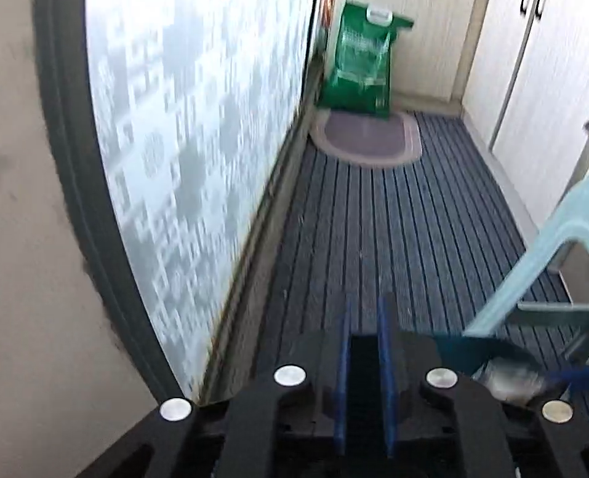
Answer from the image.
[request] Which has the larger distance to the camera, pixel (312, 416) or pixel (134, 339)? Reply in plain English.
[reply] Pixel (134, 339).
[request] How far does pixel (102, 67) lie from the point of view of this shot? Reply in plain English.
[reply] Looks like 147 mm.
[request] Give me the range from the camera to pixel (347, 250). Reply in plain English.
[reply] It's roughly 783 mm from the lens.
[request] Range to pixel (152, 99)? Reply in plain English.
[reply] Close to 207 mm.
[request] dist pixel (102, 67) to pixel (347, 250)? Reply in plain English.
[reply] They're about 674 mm apart.
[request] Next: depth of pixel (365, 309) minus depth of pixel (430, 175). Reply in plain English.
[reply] Just about -368 mm.
